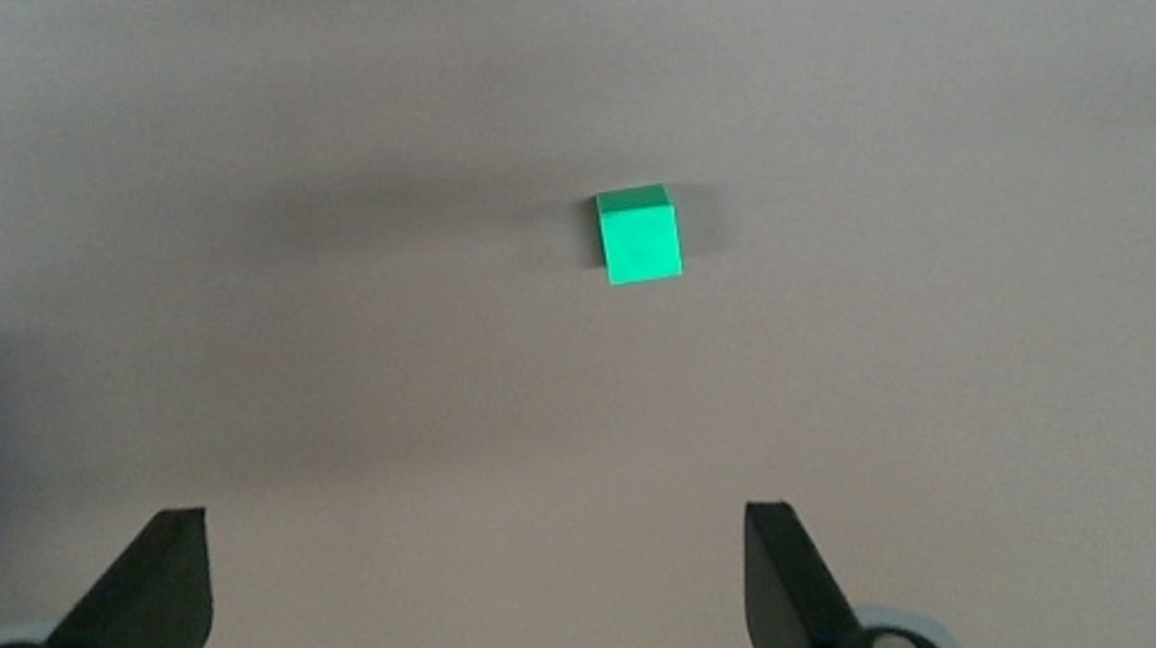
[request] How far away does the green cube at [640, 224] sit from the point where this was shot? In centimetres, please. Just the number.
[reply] 42.9
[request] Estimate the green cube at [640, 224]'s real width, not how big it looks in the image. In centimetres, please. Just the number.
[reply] 3.6
